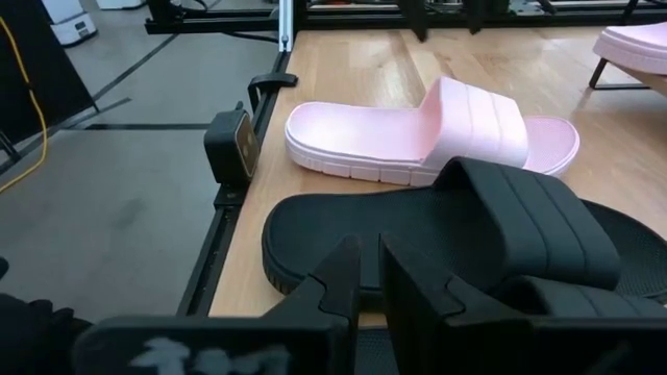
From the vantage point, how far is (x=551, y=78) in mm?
435

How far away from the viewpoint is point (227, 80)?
2.494 metres

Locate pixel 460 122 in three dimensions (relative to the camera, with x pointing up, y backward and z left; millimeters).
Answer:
(51, -262, -99)

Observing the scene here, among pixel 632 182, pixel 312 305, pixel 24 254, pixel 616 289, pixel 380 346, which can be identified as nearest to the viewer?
pixel 312 305

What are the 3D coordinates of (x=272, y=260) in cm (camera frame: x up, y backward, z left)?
(-4.1, -19.0, 3.4)

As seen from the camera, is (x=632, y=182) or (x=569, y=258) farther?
(x=632, y=182)

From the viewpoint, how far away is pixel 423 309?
65 millimetres

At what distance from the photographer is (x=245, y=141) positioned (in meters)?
0.279

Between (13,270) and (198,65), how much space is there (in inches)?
77.84

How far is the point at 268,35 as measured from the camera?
66.2cm

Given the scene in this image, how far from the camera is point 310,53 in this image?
20.67 inches

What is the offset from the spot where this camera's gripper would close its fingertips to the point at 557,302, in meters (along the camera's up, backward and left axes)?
(-0.027, -0.022, -0.078)

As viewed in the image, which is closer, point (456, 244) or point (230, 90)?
point (456, 244)

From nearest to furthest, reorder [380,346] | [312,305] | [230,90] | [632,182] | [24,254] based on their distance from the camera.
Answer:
[312,305]
[380,346]
[632,182]
[24,254]
[230,90]

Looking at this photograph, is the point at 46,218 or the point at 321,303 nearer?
the point at 321,303

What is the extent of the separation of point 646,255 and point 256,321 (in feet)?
0.807

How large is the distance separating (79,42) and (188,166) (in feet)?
8.688

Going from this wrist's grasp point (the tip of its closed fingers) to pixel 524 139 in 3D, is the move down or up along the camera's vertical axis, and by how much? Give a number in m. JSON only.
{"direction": "up", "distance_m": 0.057}

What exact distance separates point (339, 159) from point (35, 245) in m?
1.638

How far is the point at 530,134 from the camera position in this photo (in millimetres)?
298

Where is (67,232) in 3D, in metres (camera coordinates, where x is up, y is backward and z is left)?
(-0.191, -1.400, 1.122)

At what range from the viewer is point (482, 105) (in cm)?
27.7

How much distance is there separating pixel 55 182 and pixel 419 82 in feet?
6.318

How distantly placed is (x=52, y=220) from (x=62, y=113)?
93.2cm

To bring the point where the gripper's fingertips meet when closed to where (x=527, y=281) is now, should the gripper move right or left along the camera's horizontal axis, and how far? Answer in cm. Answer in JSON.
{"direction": "right", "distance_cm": 7.3}

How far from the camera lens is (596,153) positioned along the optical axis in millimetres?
310

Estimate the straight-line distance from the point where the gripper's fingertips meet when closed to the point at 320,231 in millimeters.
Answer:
105
